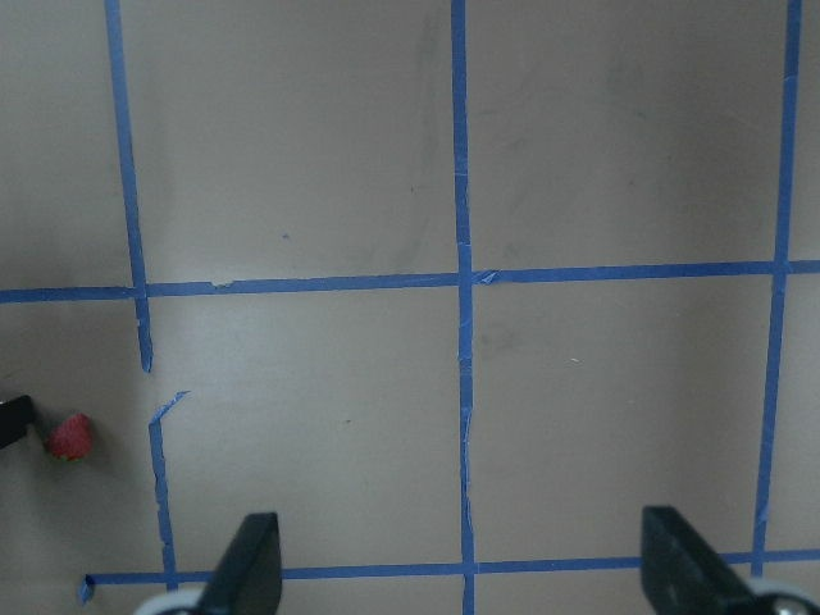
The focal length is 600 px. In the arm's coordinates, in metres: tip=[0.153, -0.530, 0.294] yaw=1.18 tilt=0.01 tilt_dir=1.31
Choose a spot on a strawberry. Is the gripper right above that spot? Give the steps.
Strawberry: pixel (69, 441)
Spot straight below the gripper: (429, 345)
Offset right in the picture ≈ -0.269 m
Offset up in the picture ≈ -0.061 m
Picture right, in the arm's axes = (cos(yaw), sin(yaw)) = (cos(1.18), sin(1.18)) = (0.381, 0.925)
Picture up, in the arm's axes = (-sin(yaw), cos(yaw)) = (-0.925, 0.381)
Move = offset right × picture right + offset up × picture up = -0.269 × (0.381, 0.925) + (-0.061) × (-0.925, 0.381) = (-0.046, -0.272) m
Goal = tip + move = (0.153, -0.530) + (-0.046, -0.272) = (0.107, -0.802) m
Length of the move = √((-0.046)² + (-0.272)²) = 0.276 m
Lined up (within 0.02 m)? 0.276 ≥ 0.02, so no
